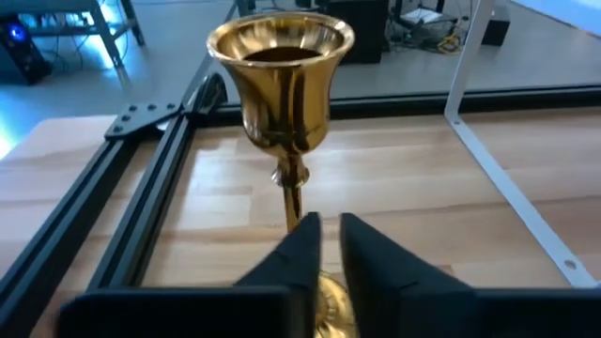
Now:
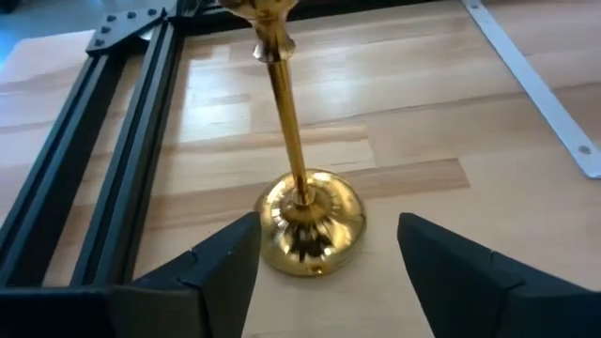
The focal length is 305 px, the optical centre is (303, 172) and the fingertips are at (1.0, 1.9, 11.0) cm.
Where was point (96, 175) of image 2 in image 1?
[89, 258]
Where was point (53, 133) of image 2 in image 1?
[55, 212]
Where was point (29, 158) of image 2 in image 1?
[24, 234]
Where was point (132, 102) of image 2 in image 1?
[139, 188]
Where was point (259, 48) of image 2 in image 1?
[277, 175]
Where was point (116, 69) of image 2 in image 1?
[129, 152]
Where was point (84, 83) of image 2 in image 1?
[97, 164]
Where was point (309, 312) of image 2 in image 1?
out of view
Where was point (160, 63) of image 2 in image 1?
[171, 152]
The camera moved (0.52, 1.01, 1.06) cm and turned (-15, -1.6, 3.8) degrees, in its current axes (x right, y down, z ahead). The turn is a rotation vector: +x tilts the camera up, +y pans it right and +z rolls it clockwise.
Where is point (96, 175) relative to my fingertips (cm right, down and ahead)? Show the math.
Same point in image 1: (89, 258)
Lens distortion: small
Without the rotation = (89, 258) rotated by (15, 1.6, -3.8) degrees = (113, 188)
Disparity in x = 113 - 96 = 17 px
Pixels from centre = 113 - 303 = -190 px
Depth = (focal length · move right - pixels from centre · move ahead) / disparity = (305 · 0.52 - (-190) · 1.06) / 17 = (158.6 - (-201.4)) / 17 = 360 / 17 = 21.2 cm
Right of the camera ≈ -14.6 cm
Down from the camera ≈ 0.2 cm
From the fingertips = (right, down, depth) - fingertips = (-14.6, 0.2, 21.2) - (1.0, 1.9, 11.0) = (-15.6, -1.7, 10.2) cm
Between the fingers? no
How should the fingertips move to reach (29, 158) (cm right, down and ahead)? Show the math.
Same point in image 1: (24, 234)
Lens distortion: small
Without the rotation = (24, 234) rotated by (15, 1.6, -3.8) degrees = (48, 170)
Disparity in x = 48 - 29 = 19 px
Pixels from centre = 48 - 303 = -255 px
Depth = (focal length · move right - pixels from centre · move ahead) / disparity = (305 · 0.52 - (-255) · 1.06) / 19 = (158.6 - (-270.3)) / 19 = 428.9 / 19 = 22.6 cm
Right of the camera ≈ -20.6 cm
Down from the camera ≈ -1.1 cm
From the fingertips = (right, down, depth) - fingertips = (-20.6, -1.1, 22.6) - (1.0, 1.9, 11.0) = (-21.6, -3.0, 11.6) cm
Between the fingers? no
